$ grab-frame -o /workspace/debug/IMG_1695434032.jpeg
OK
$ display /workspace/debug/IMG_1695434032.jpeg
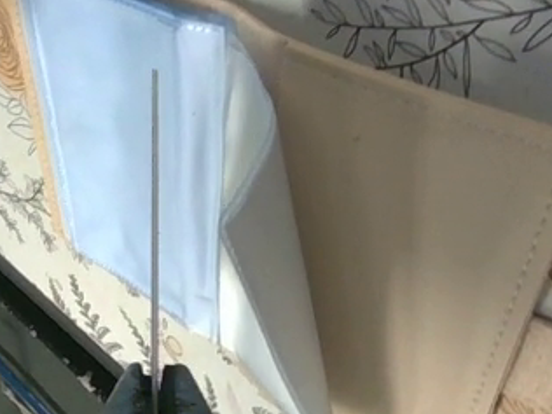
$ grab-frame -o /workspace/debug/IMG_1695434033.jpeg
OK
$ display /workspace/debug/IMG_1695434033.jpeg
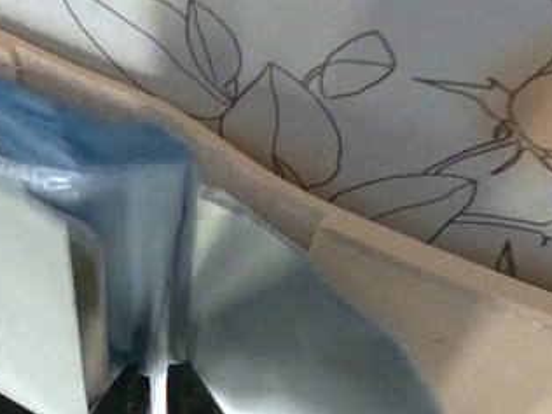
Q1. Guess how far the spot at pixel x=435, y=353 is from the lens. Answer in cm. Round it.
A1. Approximately 11 cm

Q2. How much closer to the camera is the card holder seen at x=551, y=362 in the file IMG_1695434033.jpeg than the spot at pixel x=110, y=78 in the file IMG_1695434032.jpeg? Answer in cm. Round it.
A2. 9 cm

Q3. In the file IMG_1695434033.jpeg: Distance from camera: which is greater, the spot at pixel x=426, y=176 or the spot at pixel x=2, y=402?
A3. The spot at pixel x=2, y=402

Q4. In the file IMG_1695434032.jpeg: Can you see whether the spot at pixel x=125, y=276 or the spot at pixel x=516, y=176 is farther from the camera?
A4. The spot at pixel x=125, y=276

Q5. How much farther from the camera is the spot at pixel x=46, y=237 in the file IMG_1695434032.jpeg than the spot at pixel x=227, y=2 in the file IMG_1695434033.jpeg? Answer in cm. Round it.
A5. 20 cm

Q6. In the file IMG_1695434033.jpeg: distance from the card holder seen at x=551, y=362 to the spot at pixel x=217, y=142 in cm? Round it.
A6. Approximately 5 cm

